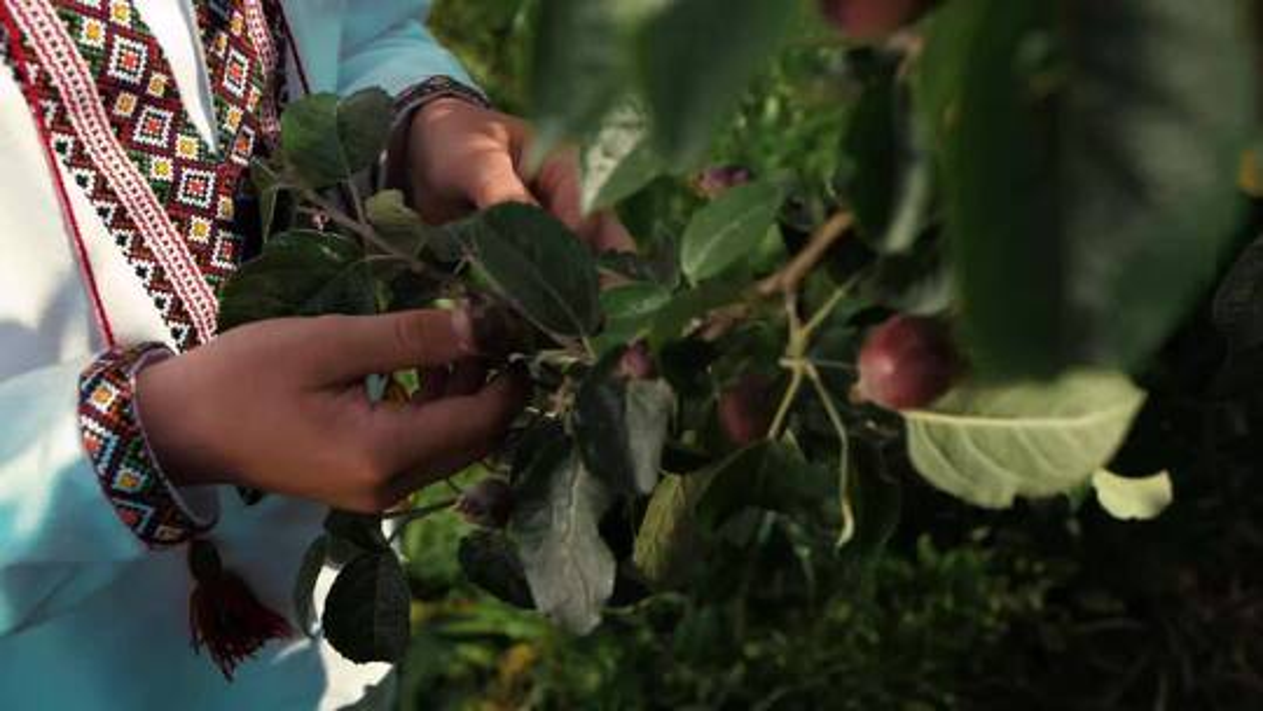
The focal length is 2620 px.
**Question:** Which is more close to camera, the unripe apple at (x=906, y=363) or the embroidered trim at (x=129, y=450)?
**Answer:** the unripe apple

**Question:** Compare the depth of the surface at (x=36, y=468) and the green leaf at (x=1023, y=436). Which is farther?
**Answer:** the surface at (x=36, y=468)

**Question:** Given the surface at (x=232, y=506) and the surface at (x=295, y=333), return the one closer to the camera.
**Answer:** the surface at (x=295, y=333)

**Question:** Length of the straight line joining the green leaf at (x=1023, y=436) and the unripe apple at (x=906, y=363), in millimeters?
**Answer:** 45mm

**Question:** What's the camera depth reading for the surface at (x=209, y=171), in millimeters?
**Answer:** 1226mm

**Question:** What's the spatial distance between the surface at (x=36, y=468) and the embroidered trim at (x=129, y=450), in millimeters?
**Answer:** 45mm

